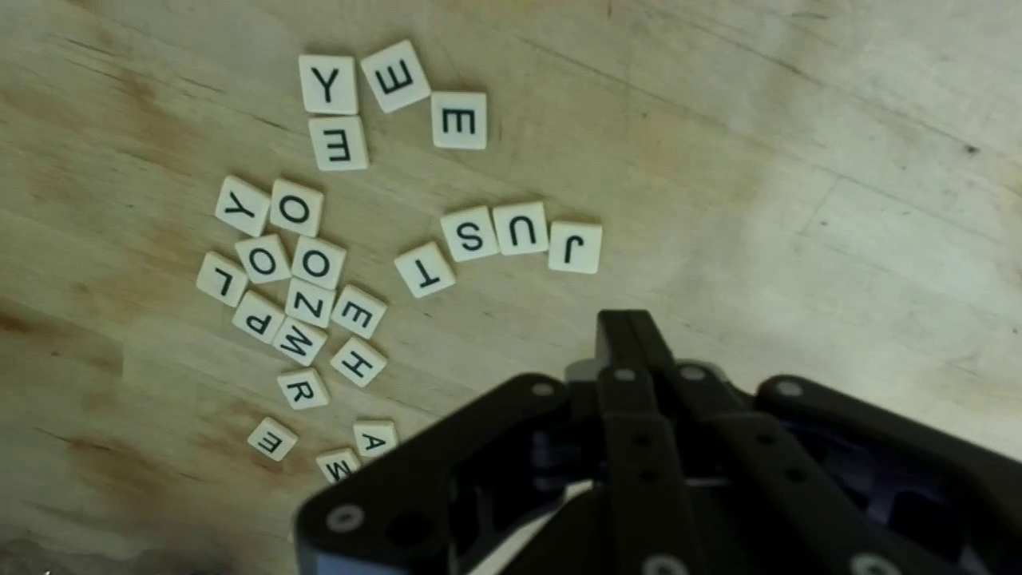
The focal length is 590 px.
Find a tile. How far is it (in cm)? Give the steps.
Position in the image: (392, 69)
Edges: (371, 87), (421, 66)
Span in pixels = √((421 − 371)² + (87 − 66)²) = 54 px
Physical span ≈ 1.9 cm
Depth = focal length × physical span / span in pixels = 590 × 1.9 / 54 = 20.8 cm
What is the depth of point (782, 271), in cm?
21.4
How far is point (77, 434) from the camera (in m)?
0.303
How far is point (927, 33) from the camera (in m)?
0.175
